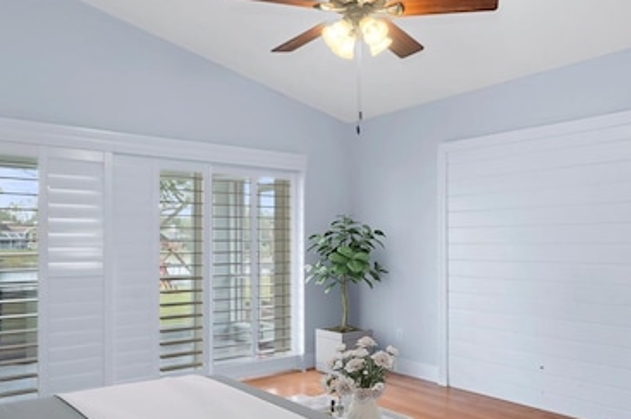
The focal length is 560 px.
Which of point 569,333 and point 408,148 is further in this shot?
point 408,148

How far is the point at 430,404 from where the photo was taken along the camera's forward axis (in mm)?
4399

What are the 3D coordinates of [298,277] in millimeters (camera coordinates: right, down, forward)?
(-170, 707, 5695)

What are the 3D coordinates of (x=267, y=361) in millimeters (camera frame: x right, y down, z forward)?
(-471, 1513, 5432)

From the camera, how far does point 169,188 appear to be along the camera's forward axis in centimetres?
493

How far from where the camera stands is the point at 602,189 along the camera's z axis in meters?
3.96

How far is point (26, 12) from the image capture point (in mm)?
4327

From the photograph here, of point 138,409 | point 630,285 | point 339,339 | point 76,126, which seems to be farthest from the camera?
point 339,339

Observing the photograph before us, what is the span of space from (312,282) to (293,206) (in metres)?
0.80

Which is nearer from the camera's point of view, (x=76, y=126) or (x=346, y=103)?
(x=76, y=126)

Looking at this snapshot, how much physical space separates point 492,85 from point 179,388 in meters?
3.49

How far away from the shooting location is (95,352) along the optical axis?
4401 millimetres

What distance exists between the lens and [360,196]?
6054 mm

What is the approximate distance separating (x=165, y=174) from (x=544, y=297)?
10.9ft

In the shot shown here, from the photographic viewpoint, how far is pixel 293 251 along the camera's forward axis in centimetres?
571

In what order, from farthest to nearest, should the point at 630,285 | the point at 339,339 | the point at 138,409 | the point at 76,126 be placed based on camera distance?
the point at 339,339 > the point at 76,126 > the point at 630,285 > the point at 138,409

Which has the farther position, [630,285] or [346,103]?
[346,103]

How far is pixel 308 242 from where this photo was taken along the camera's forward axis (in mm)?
5745

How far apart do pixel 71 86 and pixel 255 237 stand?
2001 millimetres

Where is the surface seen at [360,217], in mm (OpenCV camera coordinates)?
(491, 96, 6031)

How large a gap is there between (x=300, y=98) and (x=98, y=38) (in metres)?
1.91

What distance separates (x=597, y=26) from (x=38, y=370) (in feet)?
15.1

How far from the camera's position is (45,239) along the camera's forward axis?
4.25 m
